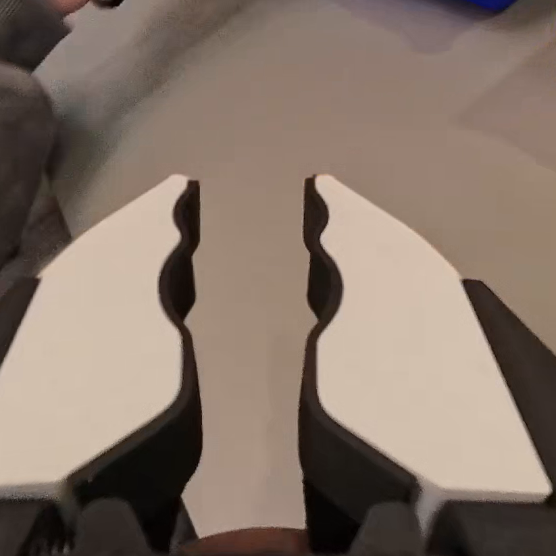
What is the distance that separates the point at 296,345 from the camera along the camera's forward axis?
0.22 meters

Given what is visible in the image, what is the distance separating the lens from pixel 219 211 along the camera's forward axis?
268 mm

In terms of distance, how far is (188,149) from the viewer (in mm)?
298

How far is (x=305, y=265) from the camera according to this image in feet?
0.77

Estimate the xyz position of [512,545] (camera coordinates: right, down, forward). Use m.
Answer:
(0.024, 0.028, 0.062)

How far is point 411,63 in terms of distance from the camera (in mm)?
269

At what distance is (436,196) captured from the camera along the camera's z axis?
0.748 ft

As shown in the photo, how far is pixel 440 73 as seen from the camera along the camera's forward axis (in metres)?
0.26

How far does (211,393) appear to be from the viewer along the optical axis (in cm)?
22.3

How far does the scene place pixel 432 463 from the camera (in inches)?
2.70
